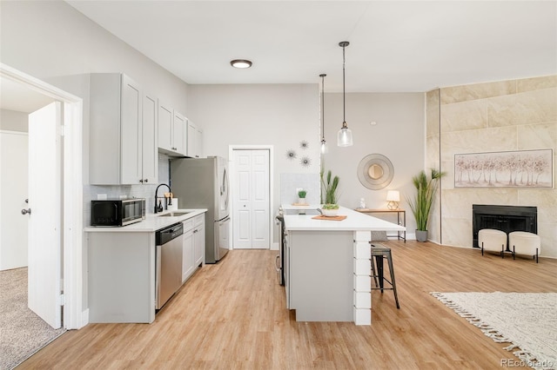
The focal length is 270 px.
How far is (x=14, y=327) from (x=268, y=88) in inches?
187

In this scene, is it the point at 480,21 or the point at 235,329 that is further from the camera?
the point at 480,21

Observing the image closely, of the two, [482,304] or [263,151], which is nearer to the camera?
[482,304]

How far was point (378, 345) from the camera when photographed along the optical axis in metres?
2.15

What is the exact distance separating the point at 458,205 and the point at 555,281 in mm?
2125

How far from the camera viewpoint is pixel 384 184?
243 inches

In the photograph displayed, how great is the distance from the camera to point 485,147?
5.21 m

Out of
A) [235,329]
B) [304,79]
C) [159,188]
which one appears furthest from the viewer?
[304,79]

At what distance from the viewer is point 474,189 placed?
533 centimetres

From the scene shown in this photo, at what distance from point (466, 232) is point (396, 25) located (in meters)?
4.29

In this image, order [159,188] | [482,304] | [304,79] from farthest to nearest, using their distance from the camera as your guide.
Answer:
1. [304,79]
2. [159,188]
3. [482,304]

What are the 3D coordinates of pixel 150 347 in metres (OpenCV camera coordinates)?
(-1.00, 1.28, 2.13)

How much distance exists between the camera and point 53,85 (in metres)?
2.22

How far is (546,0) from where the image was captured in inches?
110

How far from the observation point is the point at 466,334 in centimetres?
230

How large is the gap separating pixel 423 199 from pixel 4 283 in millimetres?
7103

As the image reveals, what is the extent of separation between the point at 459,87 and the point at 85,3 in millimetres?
6140

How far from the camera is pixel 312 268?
8.36 feet

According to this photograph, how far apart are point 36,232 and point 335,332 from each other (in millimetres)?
2950

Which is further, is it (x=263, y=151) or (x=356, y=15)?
(x=263, y=151)

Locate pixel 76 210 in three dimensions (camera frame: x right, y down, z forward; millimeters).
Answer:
(-1815, 230, 2438)

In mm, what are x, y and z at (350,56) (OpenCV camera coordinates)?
(1061, -1910, 4016)

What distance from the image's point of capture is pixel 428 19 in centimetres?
307
